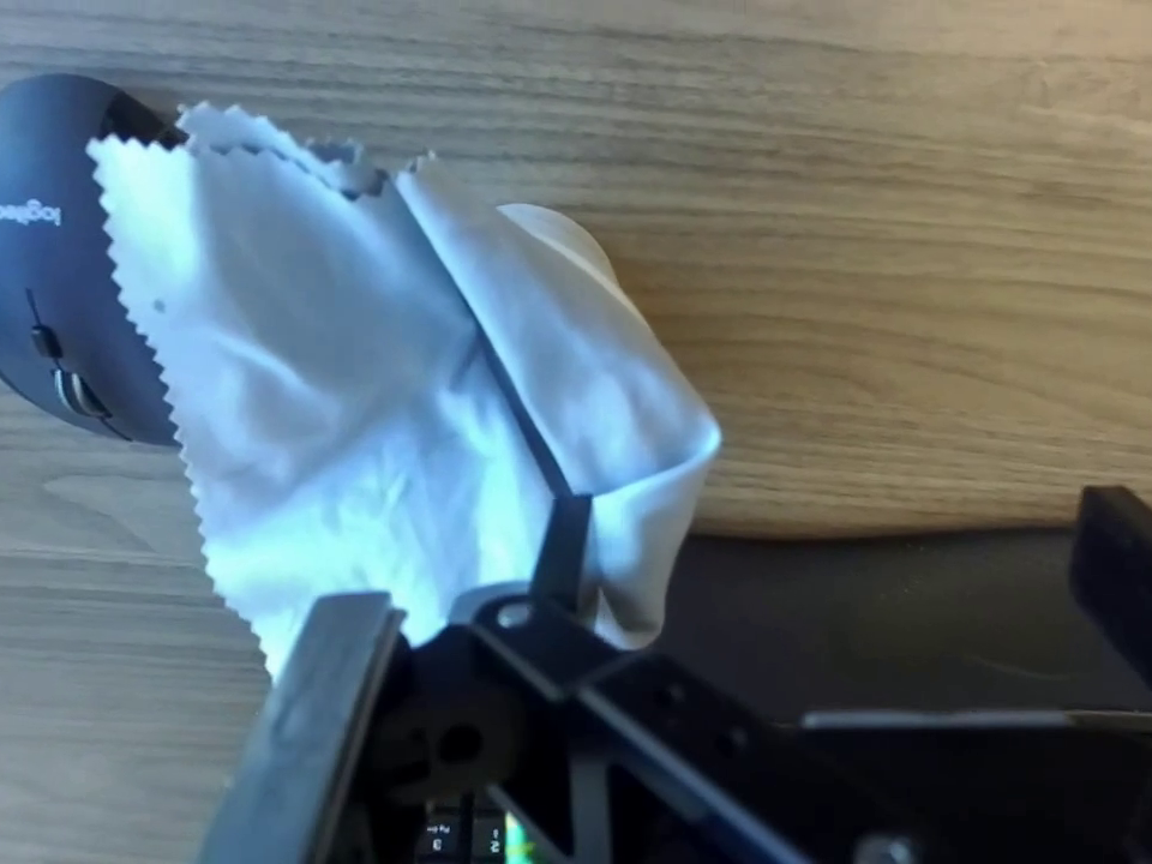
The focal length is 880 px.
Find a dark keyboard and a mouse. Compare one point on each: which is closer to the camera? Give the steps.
Dark keyboard: at (903, 627), depth ~ 29.1 cm
Mouse: at (39, 270), depth ~ 22.5 cm
Depths: 22.5 < 29.1
Closer to the camera: mouse
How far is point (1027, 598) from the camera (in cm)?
29.1
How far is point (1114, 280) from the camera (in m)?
0.27
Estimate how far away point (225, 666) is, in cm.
31.9
